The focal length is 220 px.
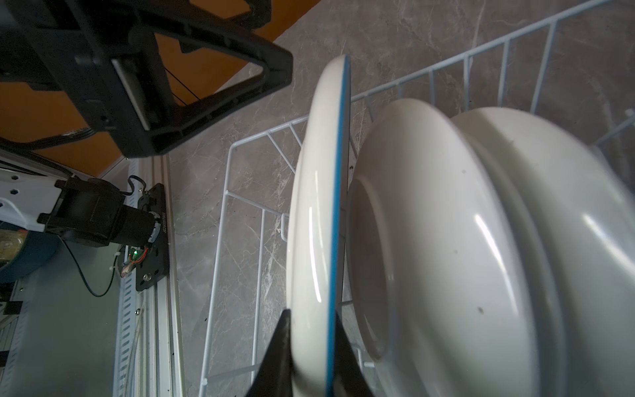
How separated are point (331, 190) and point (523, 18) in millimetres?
399

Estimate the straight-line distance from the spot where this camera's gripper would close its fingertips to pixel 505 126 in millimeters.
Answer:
116

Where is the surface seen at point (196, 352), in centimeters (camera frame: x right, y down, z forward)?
(-15.6, 20.6, 30.6)

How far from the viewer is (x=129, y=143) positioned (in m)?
0.102

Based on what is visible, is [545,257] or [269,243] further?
[269,243]

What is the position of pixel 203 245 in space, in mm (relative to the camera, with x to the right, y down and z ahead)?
(-178, 84, 373)

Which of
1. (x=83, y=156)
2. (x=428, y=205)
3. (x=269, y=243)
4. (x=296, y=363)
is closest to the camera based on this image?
(x=296, y=363)

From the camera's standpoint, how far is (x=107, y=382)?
0.352 metres

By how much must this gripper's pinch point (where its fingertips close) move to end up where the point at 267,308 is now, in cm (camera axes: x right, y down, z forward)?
(-5.4, 8.9, 19.0)

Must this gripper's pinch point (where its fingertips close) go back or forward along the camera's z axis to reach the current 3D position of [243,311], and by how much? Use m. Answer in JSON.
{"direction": "forward", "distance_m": 0.203}

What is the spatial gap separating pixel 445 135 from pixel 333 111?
0.141ft

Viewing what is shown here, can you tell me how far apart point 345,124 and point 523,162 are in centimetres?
7.1

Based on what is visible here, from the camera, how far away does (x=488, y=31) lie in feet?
0.970

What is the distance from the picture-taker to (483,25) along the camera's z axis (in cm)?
30.2

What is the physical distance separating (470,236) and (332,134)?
5.3cm

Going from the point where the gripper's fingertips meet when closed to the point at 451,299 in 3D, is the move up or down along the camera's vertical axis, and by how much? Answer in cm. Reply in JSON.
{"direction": "up", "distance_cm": 1.8}

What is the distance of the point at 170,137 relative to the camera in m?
0.111

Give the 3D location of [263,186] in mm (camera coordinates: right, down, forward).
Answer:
(-75, -9, 362)

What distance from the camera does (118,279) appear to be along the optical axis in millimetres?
433

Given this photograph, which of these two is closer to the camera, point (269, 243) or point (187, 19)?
point (187, 19)

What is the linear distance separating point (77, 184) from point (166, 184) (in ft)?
0.536

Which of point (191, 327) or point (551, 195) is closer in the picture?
point (551, 195)

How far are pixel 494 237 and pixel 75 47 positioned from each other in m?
0.154

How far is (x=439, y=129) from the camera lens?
84 mm

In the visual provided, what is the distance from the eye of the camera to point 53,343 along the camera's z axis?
441 millimetres

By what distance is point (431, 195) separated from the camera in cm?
8.1

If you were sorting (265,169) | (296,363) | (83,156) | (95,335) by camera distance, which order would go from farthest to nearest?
(83,156) → (95,335) → (265,169) → (296,363)
